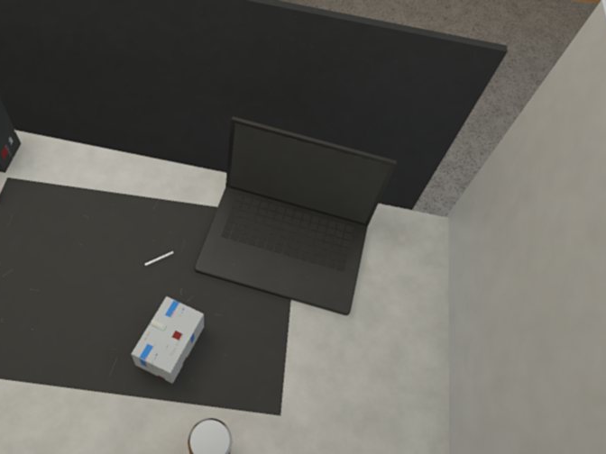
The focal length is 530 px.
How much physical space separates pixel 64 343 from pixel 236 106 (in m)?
0.721

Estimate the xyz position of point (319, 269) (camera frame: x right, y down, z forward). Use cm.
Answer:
(3.3, 8.7, 108.0)

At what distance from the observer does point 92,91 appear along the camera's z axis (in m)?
1.379

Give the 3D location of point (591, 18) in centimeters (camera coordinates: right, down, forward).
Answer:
(40.5, -29.4, 77.4)

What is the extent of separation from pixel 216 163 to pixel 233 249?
0.558 meters

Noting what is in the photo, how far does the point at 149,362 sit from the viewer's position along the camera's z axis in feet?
2.881

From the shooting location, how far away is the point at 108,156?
116.2 cm

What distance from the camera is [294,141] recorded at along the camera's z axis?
39.74 inches

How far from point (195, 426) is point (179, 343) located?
16.0 cm

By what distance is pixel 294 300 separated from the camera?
104.5 centimetres

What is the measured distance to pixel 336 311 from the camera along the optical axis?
1.040 m

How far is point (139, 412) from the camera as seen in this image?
0.897 meters

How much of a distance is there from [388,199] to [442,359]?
66.0 cm

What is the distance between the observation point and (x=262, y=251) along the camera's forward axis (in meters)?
1.082

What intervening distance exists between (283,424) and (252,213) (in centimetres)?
43.1

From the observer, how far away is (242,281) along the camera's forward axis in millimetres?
1040

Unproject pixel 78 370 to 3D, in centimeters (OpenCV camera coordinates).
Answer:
(-39.9, 25.6, 91.5)
